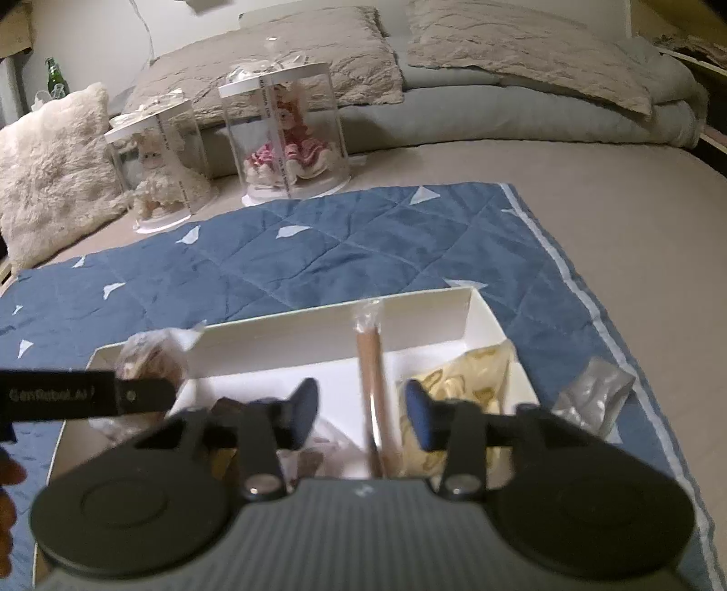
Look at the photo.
Question: What's the distance to the spot at (605, 311) from the camera position in mm? No need to be exact. Answer in a sentence.
Answer: From the viewpoint of this photo, the spot at (605, 311) is 262 mm away.

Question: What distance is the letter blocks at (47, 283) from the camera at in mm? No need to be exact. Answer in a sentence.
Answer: I can't tell, because I don't see any letter blocks.

Question: Any white box in view? Write 1 for yes and 0 for no.
Answer: 1

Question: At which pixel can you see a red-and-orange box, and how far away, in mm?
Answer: I don't see the red-and-orange box anywhere in the frame.

